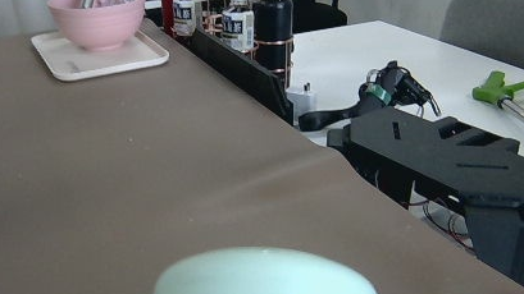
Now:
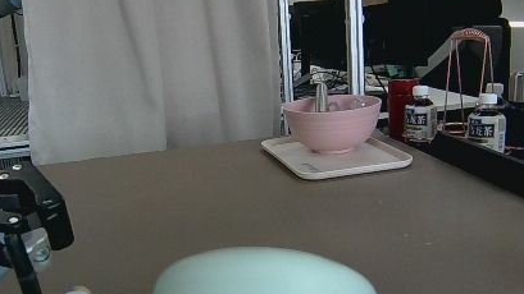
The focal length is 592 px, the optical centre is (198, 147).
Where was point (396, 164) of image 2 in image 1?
[154, 61]
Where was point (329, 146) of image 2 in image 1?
[95, 43]
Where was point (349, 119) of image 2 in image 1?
[112, 16]
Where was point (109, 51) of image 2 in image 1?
out of view
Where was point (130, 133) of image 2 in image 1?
out of view
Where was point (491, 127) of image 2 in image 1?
[240, 23]
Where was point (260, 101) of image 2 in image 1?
out of view
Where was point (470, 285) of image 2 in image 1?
[165, 189]
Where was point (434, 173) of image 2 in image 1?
[185, 70]
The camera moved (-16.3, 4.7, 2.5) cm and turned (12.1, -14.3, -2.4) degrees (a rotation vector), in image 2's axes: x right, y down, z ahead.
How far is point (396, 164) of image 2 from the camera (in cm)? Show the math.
Match in image 1: (154, 61)
Lens distortion: small
Without the rotation = (154, 61) rotated by (-12.1, 14.3, 2.4) degrees = (304, 188)
Disparity in x = 304 - 396 = -92 px
Pixels from centre = 304 - 198 = 106 px
Depth = (focal length * move right - pixels from centre * move ahead) / disparity = (592 * (-16.3) - 106 * 2.5) / (-92) = (-9649.6 - 265) / (-92) = -9914.6 / (-92) = 107.8 cm
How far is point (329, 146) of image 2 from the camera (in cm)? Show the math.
Match in image 1: (95, 43)
Lens distortion: small
Without the rotation = (95, 43) rotated by (-12.1, 14.3, 2.4) degrees = (247, 169)
Disparity in x = 247 - 329 = -82 px
Pixels from centre = 247 - 198 = 49 px
Depth = (focal length * move right - pixels from centre * move ahead) / disparity = (592 * (-16.3) - 49 * 2.5) / (-82) = (-9649.6 - 122.5) / (-82) = -9772.1 / (-82) = 119.2 cm
